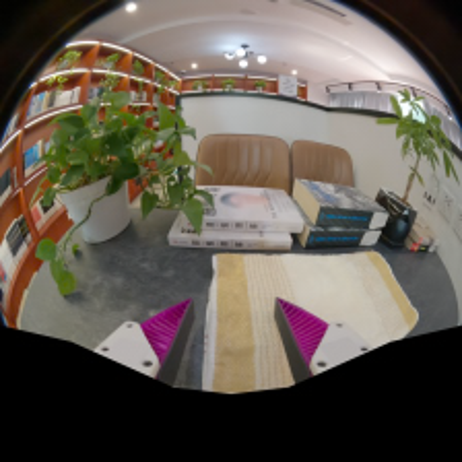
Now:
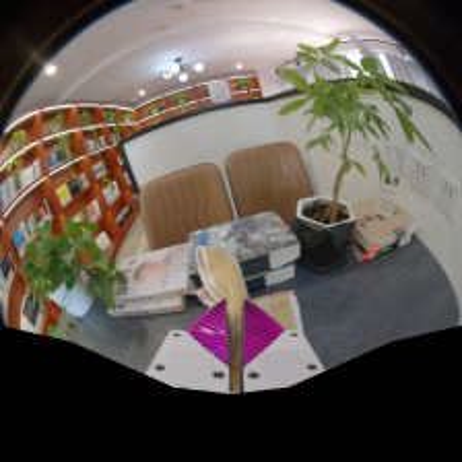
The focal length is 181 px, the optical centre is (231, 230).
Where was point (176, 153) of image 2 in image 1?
[232, 124]
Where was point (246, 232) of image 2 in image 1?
[349, 193]
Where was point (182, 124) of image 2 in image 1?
[247, 100]
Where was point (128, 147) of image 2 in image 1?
[186, 103]
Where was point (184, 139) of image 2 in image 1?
[244, 114]
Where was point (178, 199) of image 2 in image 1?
[242, 159]
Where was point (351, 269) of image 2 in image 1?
[406, 252]
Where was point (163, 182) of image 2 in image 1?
[232, 139]
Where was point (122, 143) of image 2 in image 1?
[180, 96]
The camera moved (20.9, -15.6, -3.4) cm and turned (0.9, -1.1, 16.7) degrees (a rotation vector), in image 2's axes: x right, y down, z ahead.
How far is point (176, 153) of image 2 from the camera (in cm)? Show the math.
Match in image 1: (232, 124)
Lens distortion: too large to triangulate
Estimated depth ≈ 117.3 cm
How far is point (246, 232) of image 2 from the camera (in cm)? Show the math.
Match in image 1: (349, 193)
Lens distortion: too large to triangulate
Estimated depth ≈ 36.8 cm
